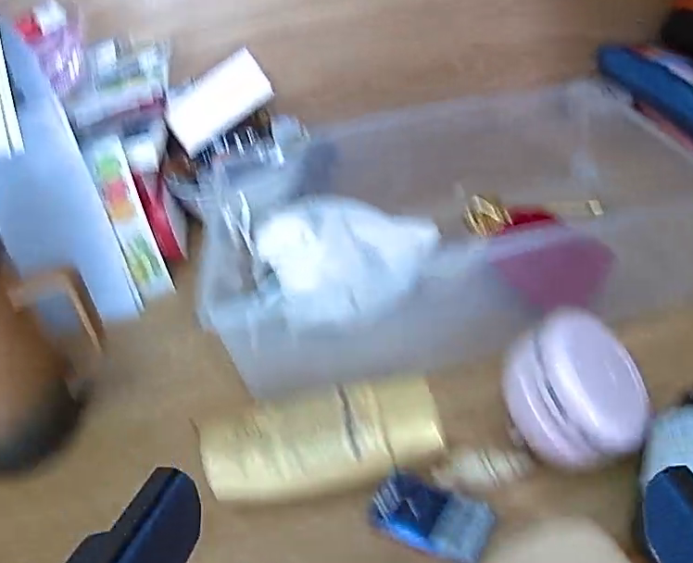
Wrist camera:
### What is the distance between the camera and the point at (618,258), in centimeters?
approximately 24.0 cm

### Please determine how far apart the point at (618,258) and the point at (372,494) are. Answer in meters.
approximately 0.153 m

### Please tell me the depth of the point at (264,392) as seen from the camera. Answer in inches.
approximately 10.2 in

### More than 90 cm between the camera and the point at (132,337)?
no

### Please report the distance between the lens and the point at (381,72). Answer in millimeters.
approximately 448 mm

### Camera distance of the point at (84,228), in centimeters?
approximately 33.4 cm

